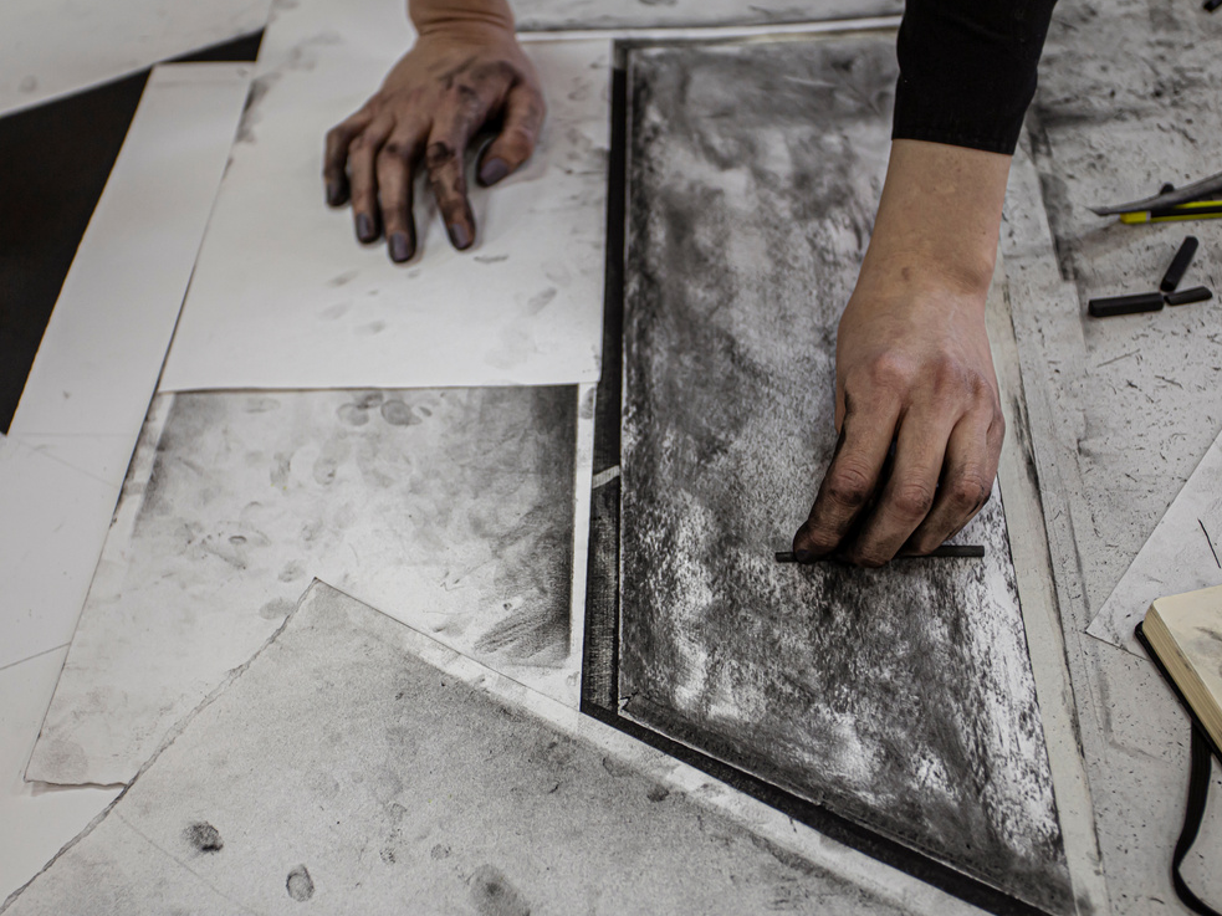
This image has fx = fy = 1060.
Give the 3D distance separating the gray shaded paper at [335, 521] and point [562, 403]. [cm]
roughly 12.1 centimetres
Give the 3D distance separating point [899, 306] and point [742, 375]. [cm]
roughly 8.5 centimetres
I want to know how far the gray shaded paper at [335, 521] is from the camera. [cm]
49.9 centimetres from the camera.
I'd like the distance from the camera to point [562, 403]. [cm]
Looks like 52.6 centimetres.
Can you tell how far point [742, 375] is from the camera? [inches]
Somewhere near 20.5 inches.
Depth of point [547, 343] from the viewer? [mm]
Its depth is about 548 millimetres.
